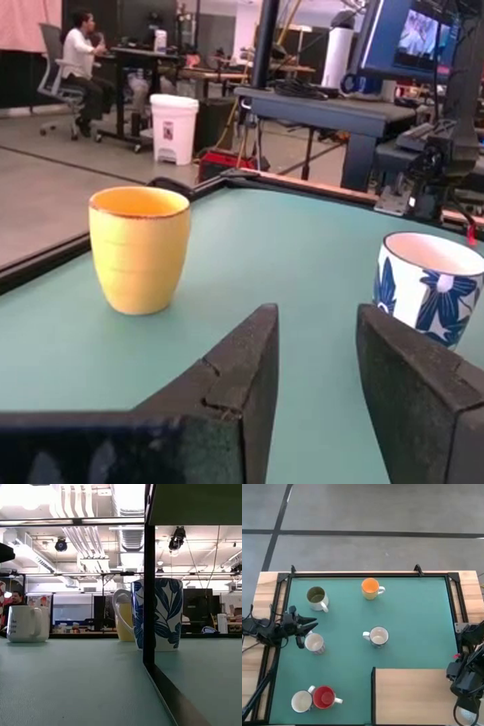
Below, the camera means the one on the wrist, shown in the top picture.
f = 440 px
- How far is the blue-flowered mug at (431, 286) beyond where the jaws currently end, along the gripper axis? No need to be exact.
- 7 inches
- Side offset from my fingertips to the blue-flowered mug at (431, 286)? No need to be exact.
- right by 4 inches
